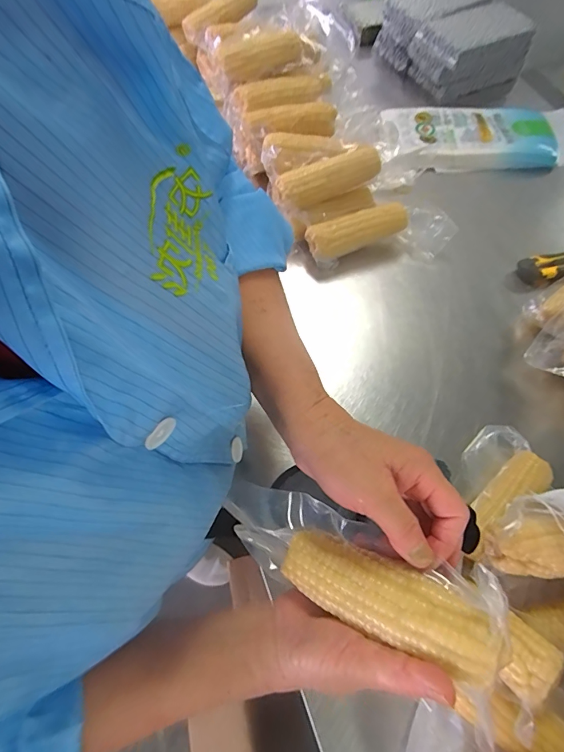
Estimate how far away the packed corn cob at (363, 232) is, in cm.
60.9
